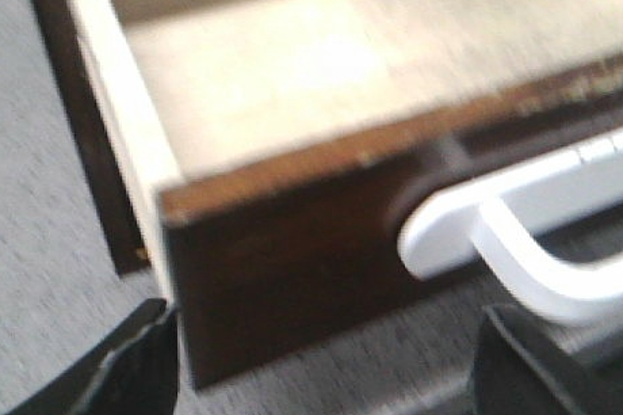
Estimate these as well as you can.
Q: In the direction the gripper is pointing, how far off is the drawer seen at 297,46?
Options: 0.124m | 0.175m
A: 0.175m
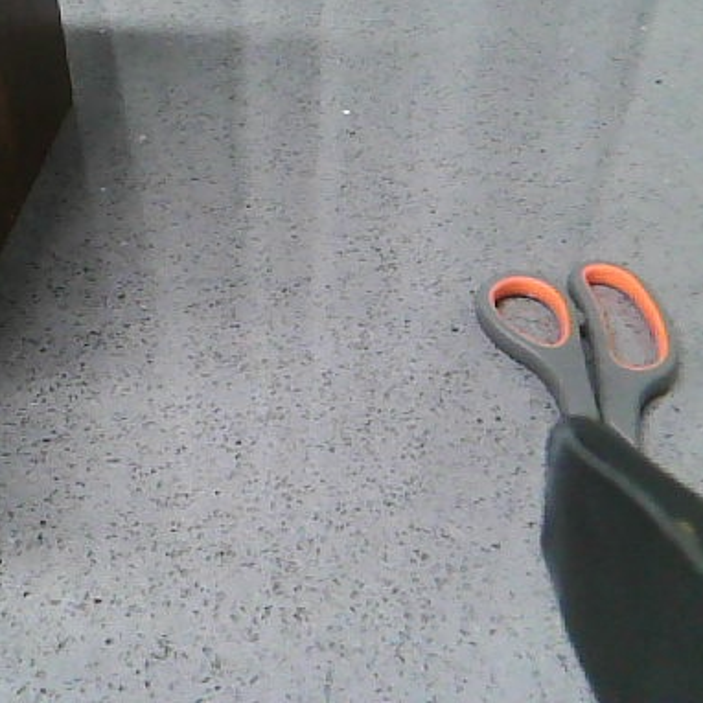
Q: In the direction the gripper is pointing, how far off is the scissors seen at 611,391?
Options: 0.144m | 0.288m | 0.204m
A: 0.204m
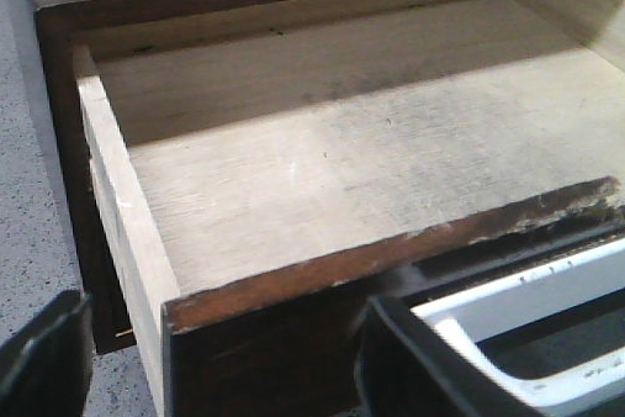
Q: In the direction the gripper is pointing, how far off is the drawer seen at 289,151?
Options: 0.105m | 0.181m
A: 0.181m
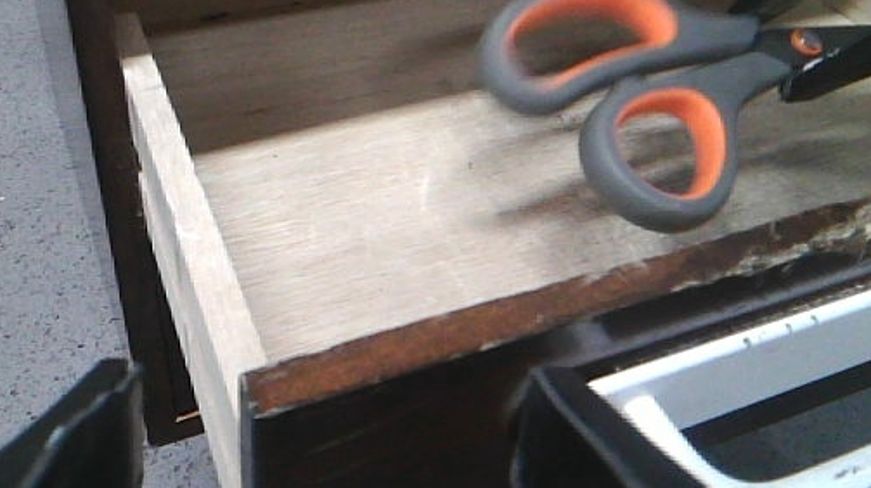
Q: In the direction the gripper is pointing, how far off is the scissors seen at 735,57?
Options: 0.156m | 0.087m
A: 0.156m
